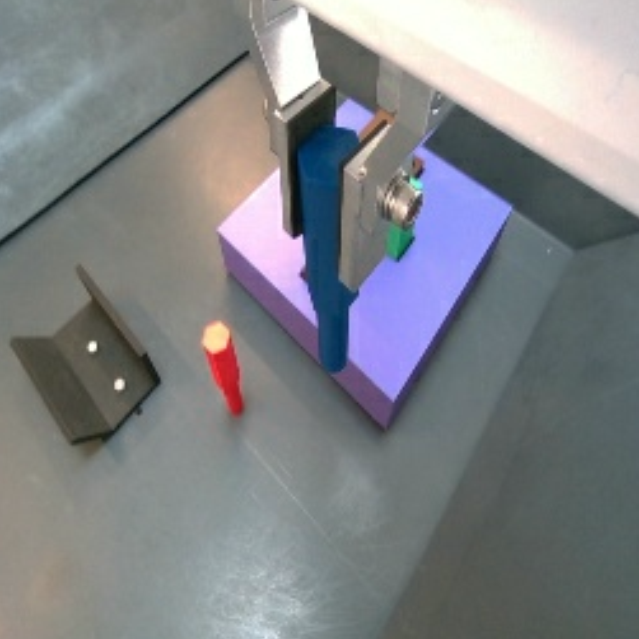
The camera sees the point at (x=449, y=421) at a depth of 16 in.
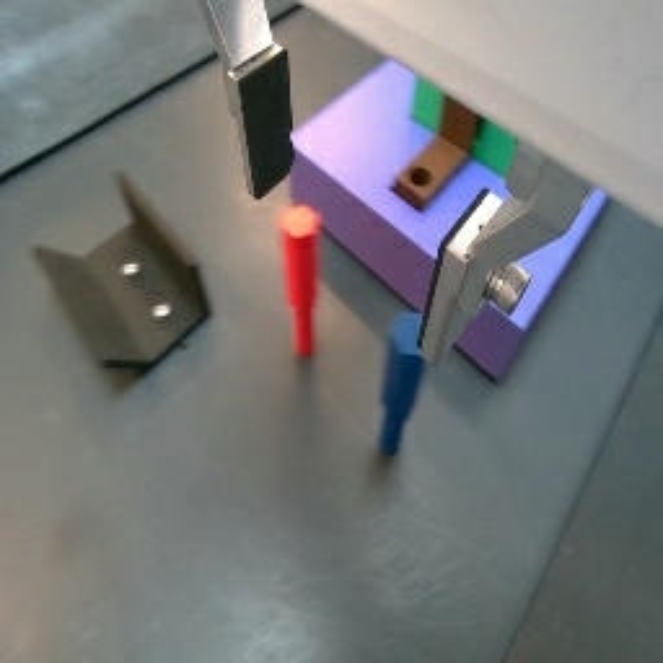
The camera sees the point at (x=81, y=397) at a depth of 12 in.
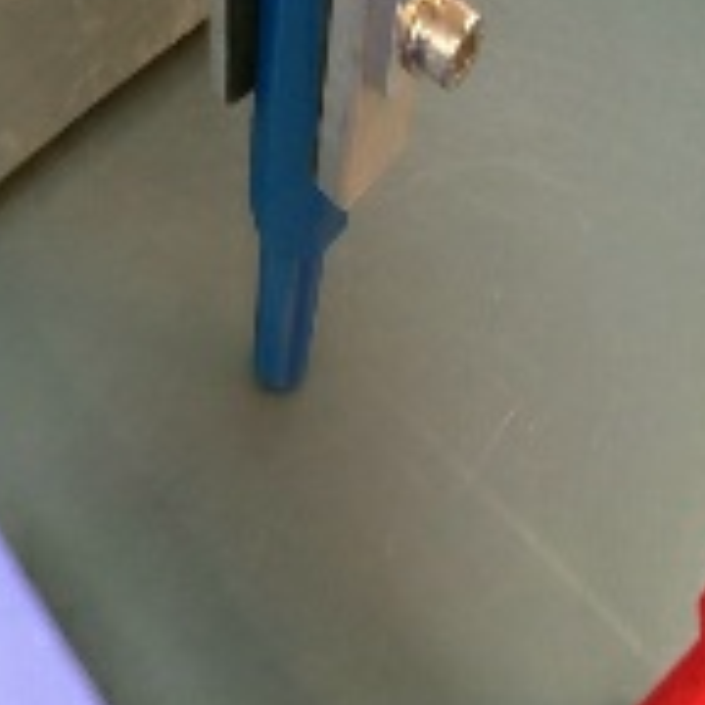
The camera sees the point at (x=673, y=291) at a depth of 9 in.
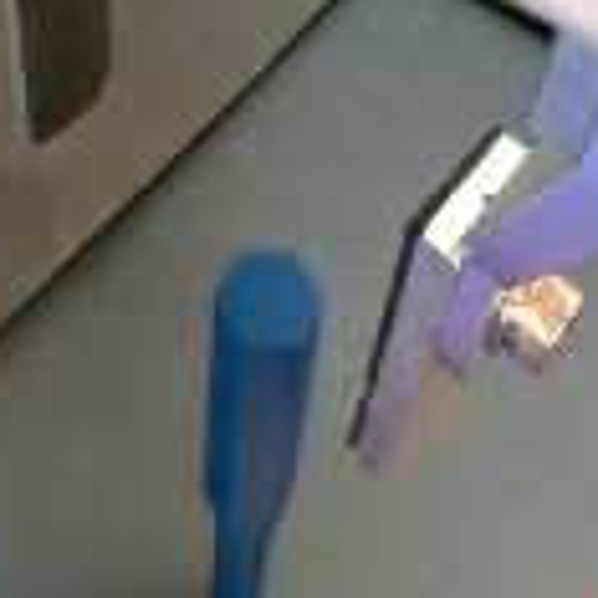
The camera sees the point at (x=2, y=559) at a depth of 9 in.
